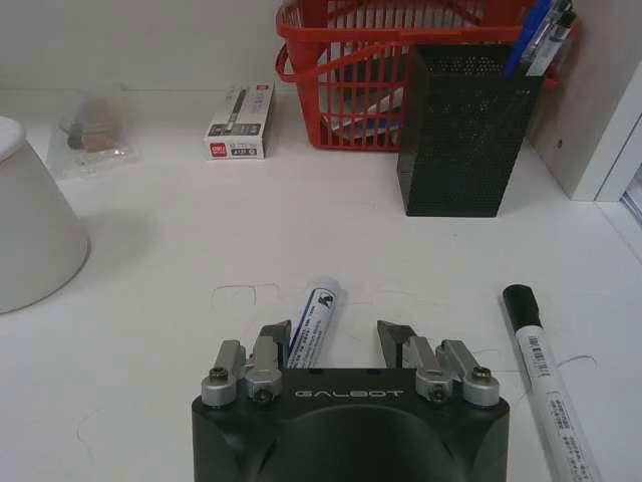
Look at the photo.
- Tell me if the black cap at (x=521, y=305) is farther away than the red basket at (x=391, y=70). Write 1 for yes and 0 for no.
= 0
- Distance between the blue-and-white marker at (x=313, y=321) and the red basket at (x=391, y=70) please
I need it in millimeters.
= 229
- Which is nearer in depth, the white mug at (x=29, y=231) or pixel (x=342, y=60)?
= white mug at (x=29, y=231)
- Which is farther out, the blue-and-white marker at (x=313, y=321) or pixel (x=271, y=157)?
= pixel (x=271, y=157)
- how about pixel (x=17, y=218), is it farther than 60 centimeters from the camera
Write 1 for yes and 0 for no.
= 0
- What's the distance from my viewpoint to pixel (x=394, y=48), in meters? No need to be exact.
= 0.31
